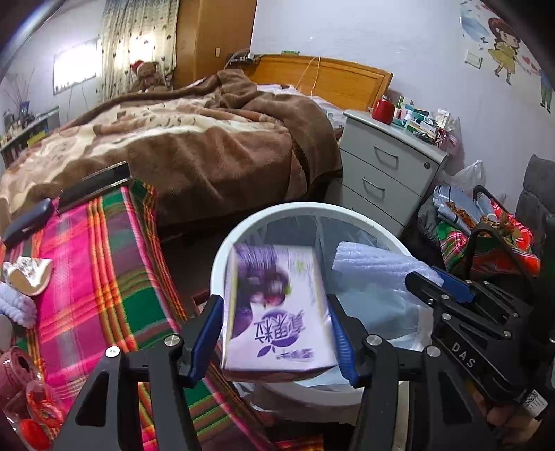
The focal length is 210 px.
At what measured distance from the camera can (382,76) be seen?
72.1cm

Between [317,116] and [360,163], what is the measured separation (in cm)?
23.6

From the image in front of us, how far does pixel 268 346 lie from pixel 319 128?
748 mm

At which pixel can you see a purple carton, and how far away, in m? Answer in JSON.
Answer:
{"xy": [278, 309], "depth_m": 0.097}

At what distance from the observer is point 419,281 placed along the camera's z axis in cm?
14.5

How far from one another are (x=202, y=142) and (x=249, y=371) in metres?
0.610

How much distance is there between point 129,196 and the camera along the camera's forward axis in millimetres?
270

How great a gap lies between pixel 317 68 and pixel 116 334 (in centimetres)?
146.9

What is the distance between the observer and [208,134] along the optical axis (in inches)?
21.68

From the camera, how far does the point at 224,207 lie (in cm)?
59.8

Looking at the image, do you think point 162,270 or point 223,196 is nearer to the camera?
point 162,270

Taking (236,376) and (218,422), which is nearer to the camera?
(236,376)

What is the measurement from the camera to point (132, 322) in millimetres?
146

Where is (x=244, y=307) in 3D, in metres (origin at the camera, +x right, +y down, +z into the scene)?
(-0.014, 0.030, 0.097)

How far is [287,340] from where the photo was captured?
0.088 meters

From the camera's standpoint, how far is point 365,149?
66.8 centimetres

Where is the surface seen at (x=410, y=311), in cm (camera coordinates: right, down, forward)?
(15.8, 7.9, 20.5)
